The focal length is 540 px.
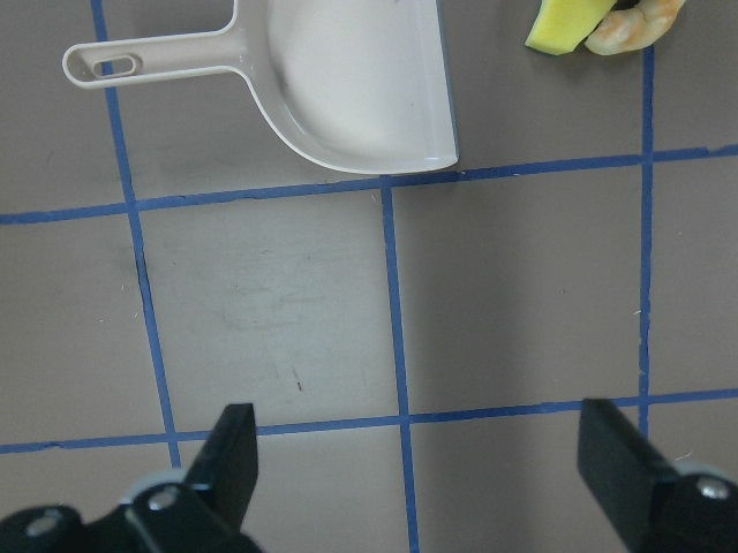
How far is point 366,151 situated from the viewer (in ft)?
1.593

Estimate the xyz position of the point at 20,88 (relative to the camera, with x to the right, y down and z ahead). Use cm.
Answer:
(-32.3, -16.9, 48.3)

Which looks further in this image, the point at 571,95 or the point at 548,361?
the point at 548,361

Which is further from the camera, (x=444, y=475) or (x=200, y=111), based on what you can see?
(x=444, y=475)

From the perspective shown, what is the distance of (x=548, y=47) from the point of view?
456 mm

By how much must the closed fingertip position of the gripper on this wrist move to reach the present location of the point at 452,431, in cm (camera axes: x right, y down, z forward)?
(6.3, 11.9, 38.5)

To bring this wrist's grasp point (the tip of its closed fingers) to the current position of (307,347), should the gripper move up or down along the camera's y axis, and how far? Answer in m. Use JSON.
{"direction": "down", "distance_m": 0.032}

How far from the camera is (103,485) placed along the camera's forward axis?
0.561 meters

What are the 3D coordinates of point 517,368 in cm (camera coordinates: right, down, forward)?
(13.6, 9.1, 53.0)

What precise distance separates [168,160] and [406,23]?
0.246 meters

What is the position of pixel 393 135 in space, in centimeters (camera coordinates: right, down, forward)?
(1.4, -12.6, 48.4)

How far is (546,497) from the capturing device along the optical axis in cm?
55.7

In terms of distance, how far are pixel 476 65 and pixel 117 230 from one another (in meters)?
0.364

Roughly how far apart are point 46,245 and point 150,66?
22.2cm

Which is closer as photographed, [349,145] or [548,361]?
[349,145]

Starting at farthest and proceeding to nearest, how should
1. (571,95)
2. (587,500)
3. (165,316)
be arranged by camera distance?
(587,500), (165,316), (571,95)

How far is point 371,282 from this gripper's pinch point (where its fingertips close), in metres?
0.358

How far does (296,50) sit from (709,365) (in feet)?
1.614

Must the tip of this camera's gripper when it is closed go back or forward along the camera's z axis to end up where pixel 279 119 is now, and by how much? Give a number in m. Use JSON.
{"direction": "forward", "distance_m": 0.301}

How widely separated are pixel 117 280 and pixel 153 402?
0.128 metres

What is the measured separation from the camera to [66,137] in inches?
19.35

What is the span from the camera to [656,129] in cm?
48.5

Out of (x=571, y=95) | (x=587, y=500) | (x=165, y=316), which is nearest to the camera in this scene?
(x=571, y=95)

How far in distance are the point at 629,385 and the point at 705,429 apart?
9.4 centimetres

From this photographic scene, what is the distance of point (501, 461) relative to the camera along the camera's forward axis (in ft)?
1.803

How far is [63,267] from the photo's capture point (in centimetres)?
51.5

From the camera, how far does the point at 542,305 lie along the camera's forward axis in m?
0.517
